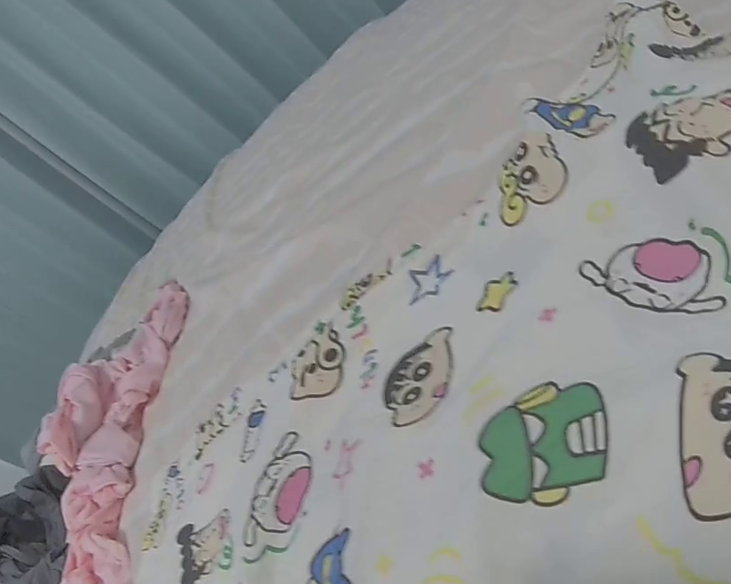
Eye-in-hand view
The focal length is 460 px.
Q1. In three-dimensional space, how far apart are the spot at (416, 141) and the spot at (629, 278) in centimeters? Leave out the unit.
A1. 26.7

Q2. If I drew a straight line from the spot at (496, 111) to the spot at (175, 439), how long would it be in centimeters? Leave out the unit.
A2. 37.5

Q3. Tell me: the spot at (496, 111) or the spot at (416, 141), which is nearer the camera?
A3. spot at (496, 111)

Q4. Depth to the spot at (105, 205), please. Use centimeters. Leave out the unit.
A4. 148.4

Q5. Please compare the spot at (175, 439) and the spot at (629, 278) and say which is nearer to the camera.
A5. spot at (629, 278)

Q6. Tell me the distance between the spot at (367, 532) and the spot at (105, 205). Use centimeters. Leave out the unit.
A6. 161.3

Q7. Tell me the distance from the camera to the spot at (367, 532). Use centimeters. Leave out the unit.
A7. 17.0

Q8. Tell me the distance from the viewpoint to the spot at (186, 419). Use centimeters. Leave out the unit.
A8. 40.4

